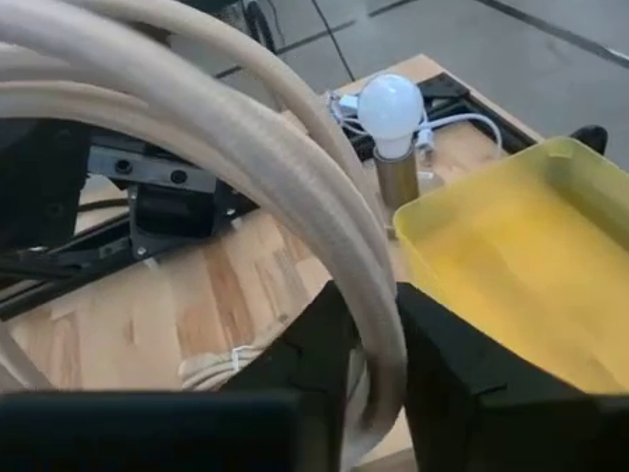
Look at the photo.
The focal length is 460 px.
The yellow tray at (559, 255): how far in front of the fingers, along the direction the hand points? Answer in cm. 27.4 cm
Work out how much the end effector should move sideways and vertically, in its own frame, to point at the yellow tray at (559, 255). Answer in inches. right 7.5 in, then down 4.4 in
